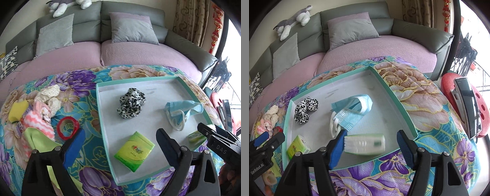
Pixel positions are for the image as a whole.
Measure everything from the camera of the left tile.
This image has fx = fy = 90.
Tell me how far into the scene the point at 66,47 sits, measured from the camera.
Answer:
Roughly 51.5 cm.
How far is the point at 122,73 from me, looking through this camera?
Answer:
Roughly 31.0 cm.
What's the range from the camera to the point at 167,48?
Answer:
Roughly 61.9 cm.
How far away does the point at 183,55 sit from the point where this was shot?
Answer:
Roughly 60.3 cm.
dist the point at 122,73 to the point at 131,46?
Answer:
Roughly 34.9 cm.
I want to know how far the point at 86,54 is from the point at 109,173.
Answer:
Roughly 53.6 cm.
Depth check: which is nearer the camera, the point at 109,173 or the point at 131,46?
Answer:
The point at 109,173.
